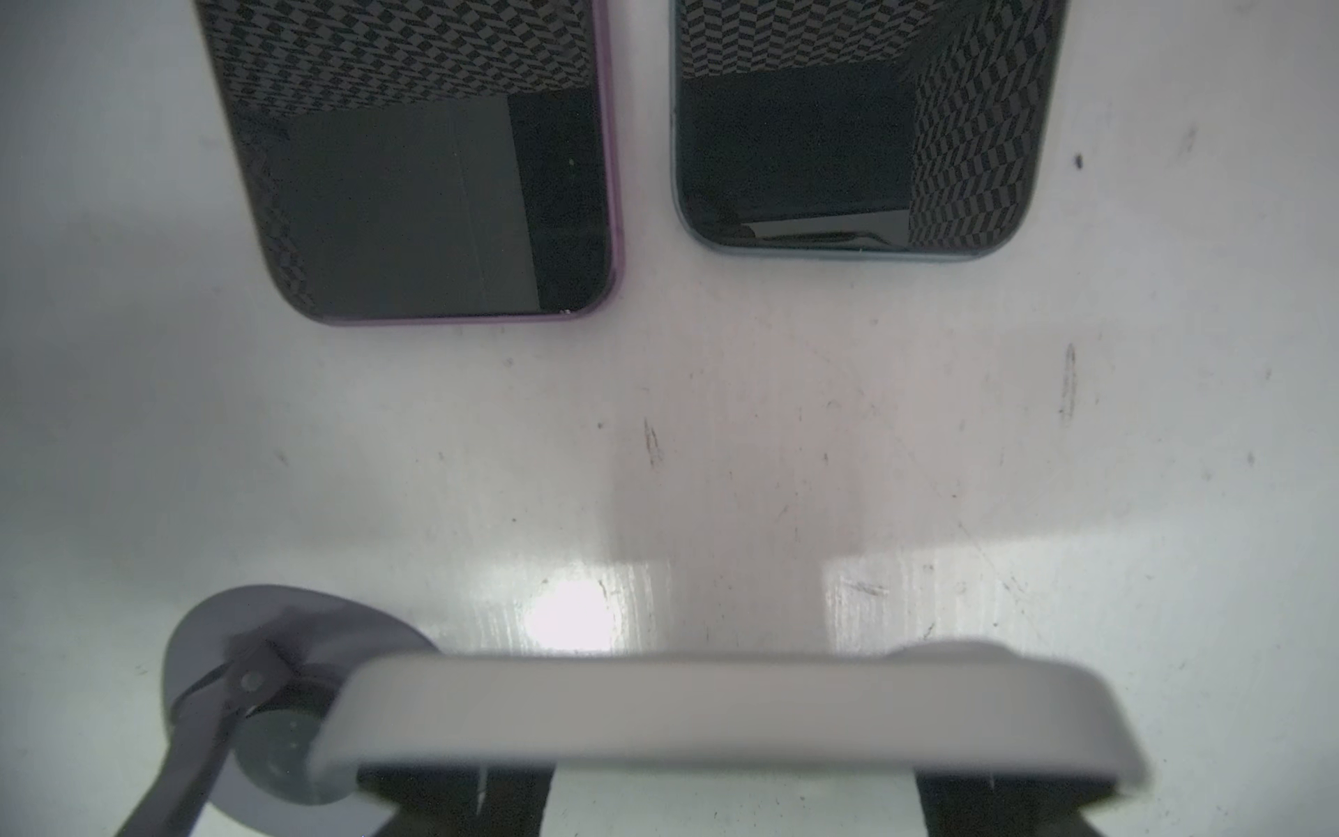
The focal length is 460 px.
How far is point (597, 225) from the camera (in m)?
0.09
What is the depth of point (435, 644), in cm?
12.4
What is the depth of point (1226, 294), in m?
0.10
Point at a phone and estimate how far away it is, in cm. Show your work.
Position in the image: (420, 117)
Opposite edges: (240, 162), (612, 151)
Size in the image = √((612 - 240)² + (162 - 151)²) = 372 px
Actual size ≈ 7.2 cm
Distance from the camera = focal length × actual size / size in the image = 460 × 7.2 / 372 = 8.9 cm
